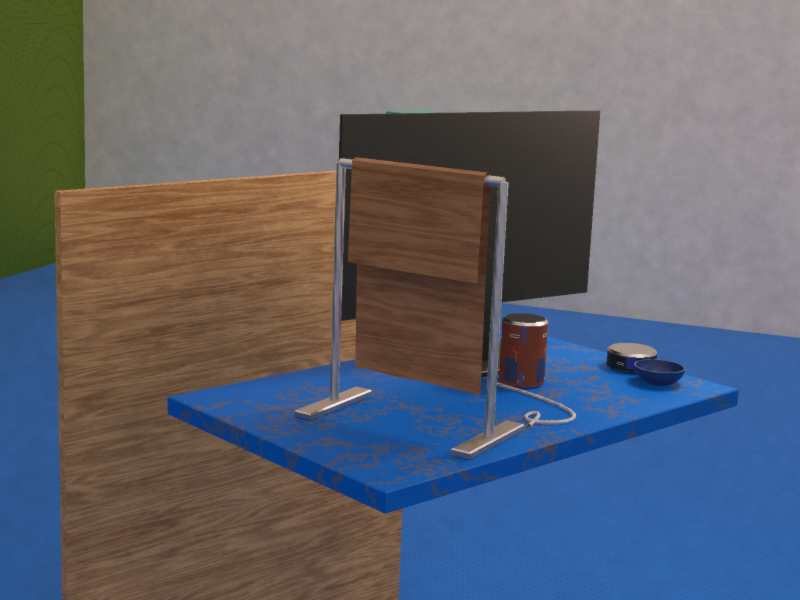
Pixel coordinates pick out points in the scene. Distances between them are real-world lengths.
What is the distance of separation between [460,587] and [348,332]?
72.1 centimetres

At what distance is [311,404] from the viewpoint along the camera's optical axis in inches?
77.37

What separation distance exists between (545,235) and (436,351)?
19.41 inches

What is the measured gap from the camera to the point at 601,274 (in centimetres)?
570.1

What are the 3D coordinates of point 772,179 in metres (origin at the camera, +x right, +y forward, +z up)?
(1.517, 5.379, 0.491)

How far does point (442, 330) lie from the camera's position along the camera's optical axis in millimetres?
1885

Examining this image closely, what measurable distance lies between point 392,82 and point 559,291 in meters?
3.65

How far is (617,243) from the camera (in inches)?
222.45

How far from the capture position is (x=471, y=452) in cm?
178.8

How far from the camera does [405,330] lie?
6.296 feet

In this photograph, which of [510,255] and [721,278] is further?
[721,278]

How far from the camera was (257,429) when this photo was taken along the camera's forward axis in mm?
1880

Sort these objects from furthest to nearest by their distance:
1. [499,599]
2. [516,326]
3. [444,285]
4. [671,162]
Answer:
[671,162] > [499,599] > [516,326] > [444,285]

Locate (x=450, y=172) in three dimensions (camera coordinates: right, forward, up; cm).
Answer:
(6.9, 180.9, 17.5)

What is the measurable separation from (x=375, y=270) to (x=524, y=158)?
0.45m

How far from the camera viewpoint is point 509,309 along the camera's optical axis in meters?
5.76

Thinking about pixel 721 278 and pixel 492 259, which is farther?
pixel 721 278
